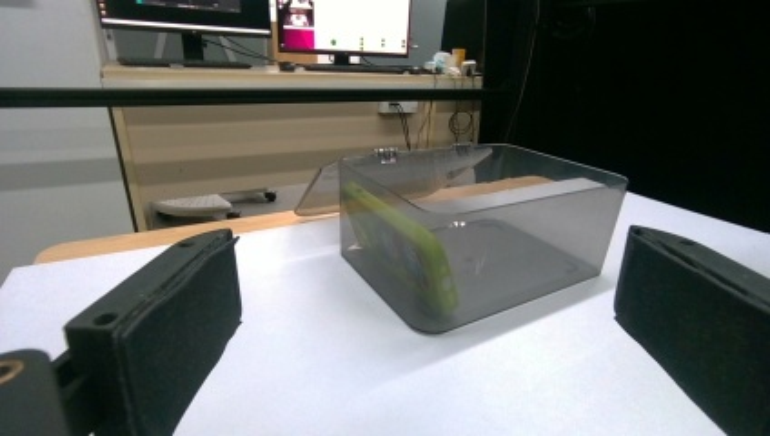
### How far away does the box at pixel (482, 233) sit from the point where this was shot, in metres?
0.276 metres

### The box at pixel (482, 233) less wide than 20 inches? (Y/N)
Y

